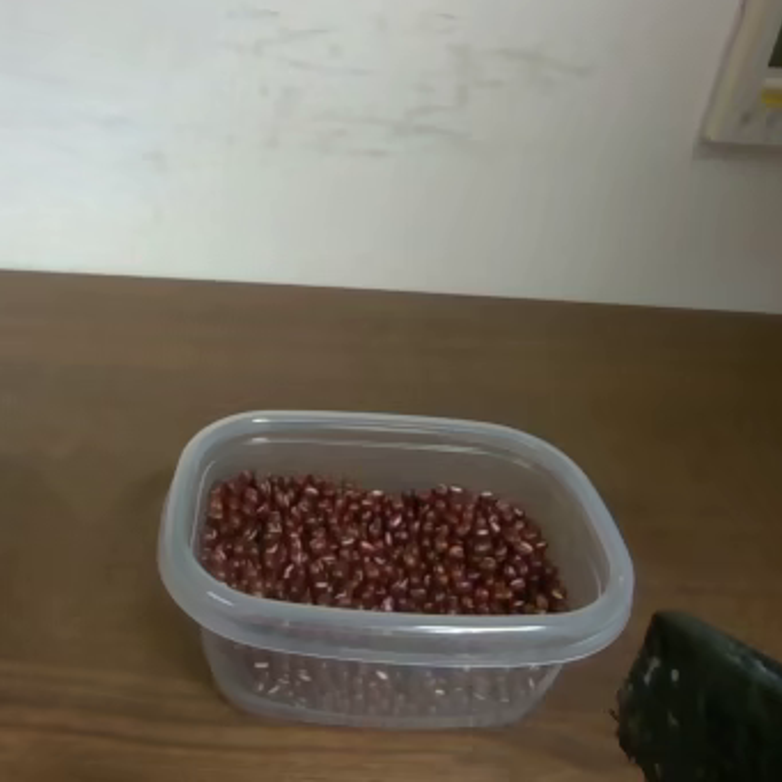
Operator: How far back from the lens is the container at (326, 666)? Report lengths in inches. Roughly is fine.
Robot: 10 inches
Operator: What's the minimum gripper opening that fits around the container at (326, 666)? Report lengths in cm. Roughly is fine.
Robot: 16 centimeters
